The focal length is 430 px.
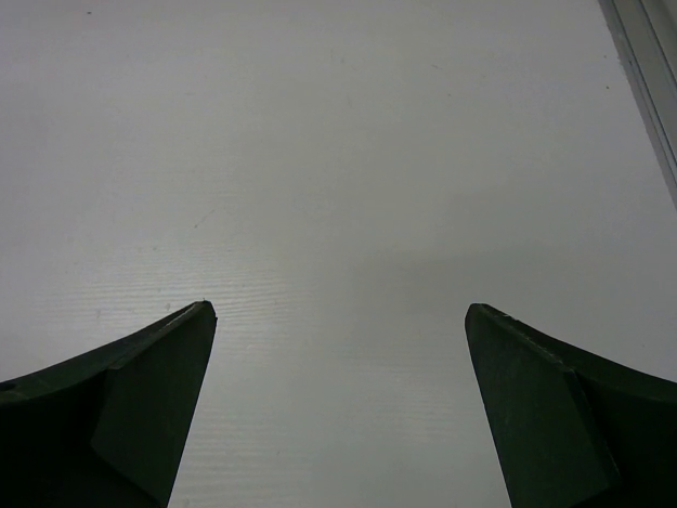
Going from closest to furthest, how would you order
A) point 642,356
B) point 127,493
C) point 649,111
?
point 127,493 → point 642,356 → point 649,111

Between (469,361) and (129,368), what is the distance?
0.246 m

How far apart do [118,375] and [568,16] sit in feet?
1.647

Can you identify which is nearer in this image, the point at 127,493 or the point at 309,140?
the point at 127,493

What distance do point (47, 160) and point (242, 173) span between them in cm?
17.5

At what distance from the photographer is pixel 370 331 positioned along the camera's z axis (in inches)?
11.88

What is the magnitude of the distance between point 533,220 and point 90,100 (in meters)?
0.406

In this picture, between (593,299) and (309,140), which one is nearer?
(593,299)

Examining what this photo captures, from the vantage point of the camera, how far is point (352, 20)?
16.74 inches

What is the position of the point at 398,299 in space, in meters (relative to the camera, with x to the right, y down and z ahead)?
(0.043, 0.033, 0.311)

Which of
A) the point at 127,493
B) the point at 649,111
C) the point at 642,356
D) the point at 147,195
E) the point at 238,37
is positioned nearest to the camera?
the point at 127,493

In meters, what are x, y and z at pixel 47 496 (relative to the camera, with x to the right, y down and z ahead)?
(-0.047, 0.039, 0.069)

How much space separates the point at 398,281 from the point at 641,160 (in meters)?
0.232

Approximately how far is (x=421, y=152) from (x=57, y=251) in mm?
305

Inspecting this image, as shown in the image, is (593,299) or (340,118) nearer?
(593,299)

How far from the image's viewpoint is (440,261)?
1.054 ft

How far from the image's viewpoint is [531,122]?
0.369 m

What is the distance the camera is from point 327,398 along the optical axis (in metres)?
0.285

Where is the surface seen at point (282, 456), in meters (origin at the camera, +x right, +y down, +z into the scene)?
(-0.036, 0.130, 0.272)

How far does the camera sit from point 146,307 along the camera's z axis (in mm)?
313

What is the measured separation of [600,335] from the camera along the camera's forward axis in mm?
296

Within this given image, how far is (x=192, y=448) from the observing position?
275 millimetres

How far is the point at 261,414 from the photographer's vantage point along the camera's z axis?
0.926 ft
